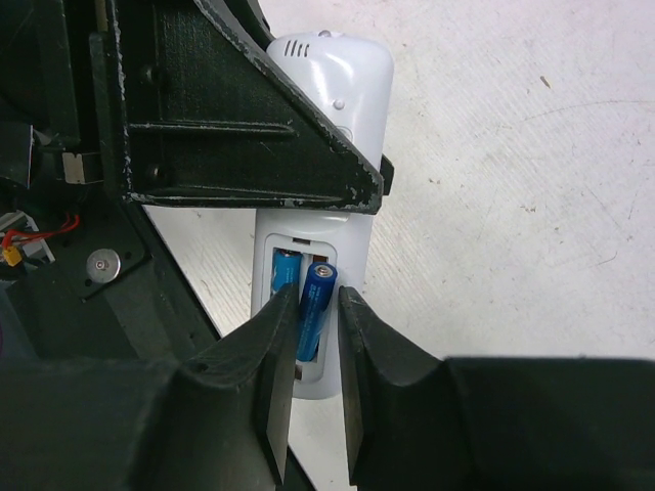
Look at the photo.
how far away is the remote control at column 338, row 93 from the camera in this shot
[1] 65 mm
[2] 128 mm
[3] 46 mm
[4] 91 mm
[2]

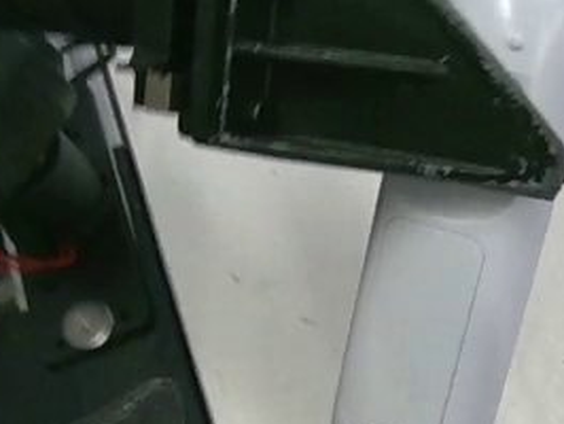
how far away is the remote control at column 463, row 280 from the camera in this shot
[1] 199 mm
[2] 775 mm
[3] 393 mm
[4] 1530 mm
[1]

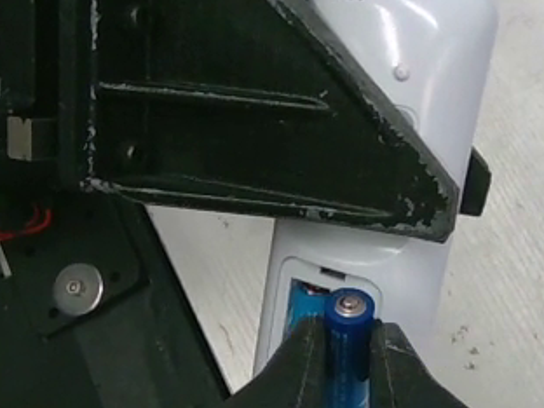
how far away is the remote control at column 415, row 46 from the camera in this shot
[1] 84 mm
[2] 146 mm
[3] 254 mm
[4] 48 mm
[2]

